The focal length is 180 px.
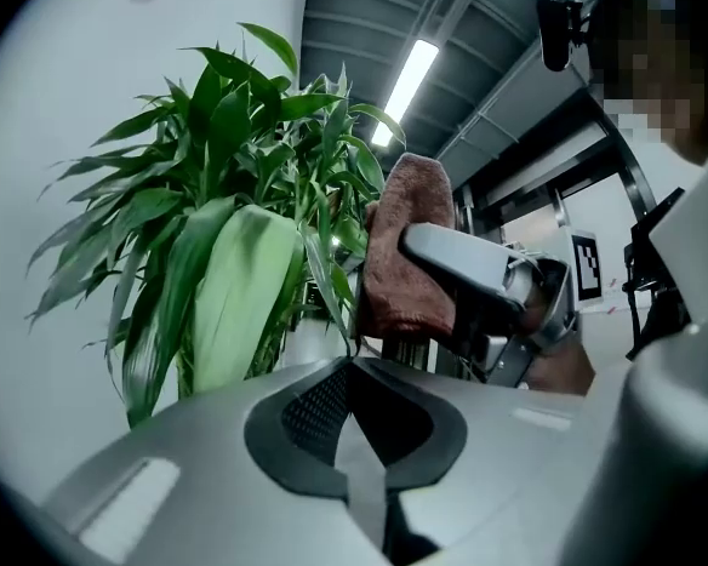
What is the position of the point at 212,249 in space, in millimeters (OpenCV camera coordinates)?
(-102, -23, 111)

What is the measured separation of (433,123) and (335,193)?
2.244m

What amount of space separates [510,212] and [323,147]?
2988 millimetres

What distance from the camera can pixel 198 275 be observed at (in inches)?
4.33

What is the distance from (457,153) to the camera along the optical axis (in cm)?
159.7

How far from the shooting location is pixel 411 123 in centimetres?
157.9

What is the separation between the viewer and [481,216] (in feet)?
6.623

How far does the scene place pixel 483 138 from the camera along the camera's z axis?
4.341 ft

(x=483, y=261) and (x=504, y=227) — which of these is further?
(x=504, y=227)

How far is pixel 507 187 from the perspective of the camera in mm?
1762

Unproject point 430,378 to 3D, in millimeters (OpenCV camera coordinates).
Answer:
(34, 43, 75)

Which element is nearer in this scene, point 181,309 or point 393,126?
point 181,309

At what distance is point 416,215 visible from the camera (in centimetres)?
12.3

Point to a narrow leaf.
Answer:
(327, 291)

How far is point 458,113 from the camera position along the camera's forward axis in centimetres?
132.4

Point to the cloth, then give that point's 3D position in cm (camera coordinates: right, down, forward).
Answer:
[404,253], at (3.6, -2.1, 12.7)

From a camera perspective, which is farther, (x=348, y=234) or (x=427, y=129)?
(x=427, y=129)

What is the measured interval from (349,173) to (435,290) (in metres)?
0.233

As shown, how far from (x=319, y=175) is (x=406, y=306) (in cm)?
27.3
